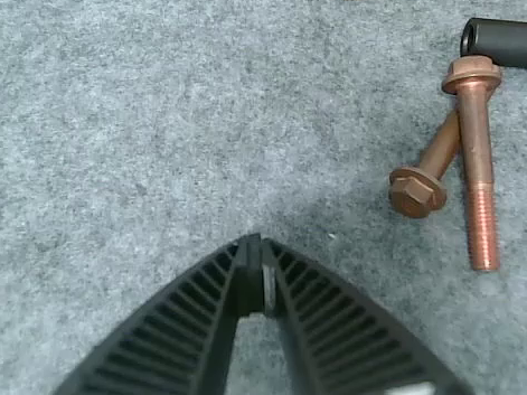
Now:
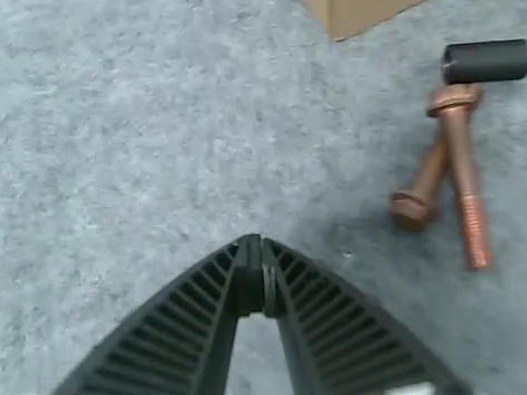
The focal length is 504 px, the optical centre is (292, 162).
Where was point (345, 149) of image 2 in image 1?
[342, 115]
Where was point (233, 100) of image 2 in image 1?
[220, 43]
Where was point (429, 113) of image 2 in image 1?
[442, 89]
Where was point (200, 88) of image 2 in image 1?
[184, 25]
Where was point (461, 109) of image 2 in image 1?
[483, 85]
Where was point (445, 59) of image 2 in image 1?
[467, 35]
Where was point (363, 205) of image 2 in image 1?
[356, 181]
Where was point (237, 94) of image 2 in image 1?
[226, 38]
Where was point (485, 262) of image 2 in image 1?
[490, 262]
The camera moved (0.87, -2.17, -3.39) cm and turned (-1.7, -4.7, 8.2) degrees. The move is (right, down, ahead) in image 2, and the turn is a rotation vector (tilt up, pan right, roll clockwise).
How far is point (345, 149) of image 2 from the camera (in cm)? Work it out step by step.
Match in image 1: (342, 115)
Lens distortion: small
With the camera's turn undone = (342, 115) rotated by (1.7, 4.7, -8.2) degrees = (376, 90)
Parallax in y = 90 - 149 = -59 px
Pixels from centre = 90 - 162 = -72 px
Depth = (focal length · move down - pixels from centre · move ahead) / parallax = (504 · (-2.17) - (-72) · (-3.39)) / (-59) = (-1093.68 - 244.08) / (-59) = -1337.76 / (-59) = 22.7 cm
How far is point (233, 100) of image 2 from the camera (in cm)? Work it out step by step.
Match in image 1: (220, 43)
Lens distortion: small
With the camera's turn undone = (220, 43) rotated by (1.7, 4.7, -8.2) degrees = (244, 37)
Parallax in y = 37 - 100 = -63 px
Pixels from centre = 37 - 162 = -125 px
Depth = (focal length · move down - pixels from centre · move ahead) / parallax = (504 · (-2.17) - (-125) · (-3.39)) / (-63) = (-1093.68 - 423.75) / (-63) = -1517.43 / (-63) = 24.1 cm
